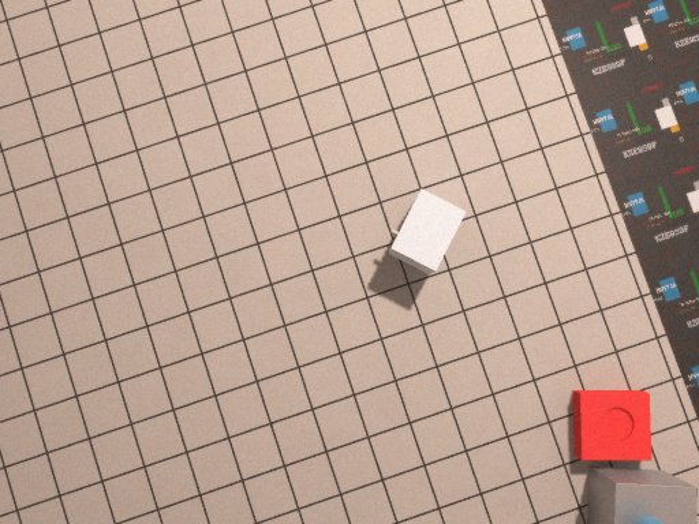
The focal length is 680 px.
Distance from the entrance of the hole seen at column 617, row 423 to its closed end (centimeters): 0.3 centimetres
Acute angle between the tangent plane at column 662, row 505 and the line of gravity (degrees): 90°
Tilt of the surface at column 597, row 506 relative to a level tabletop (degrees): 90°
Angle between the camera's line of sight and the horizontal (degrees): 85°
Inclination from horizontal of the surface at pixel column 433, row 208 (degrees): 0°
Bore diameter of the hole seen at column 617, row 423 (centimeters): 3.3 centimetres
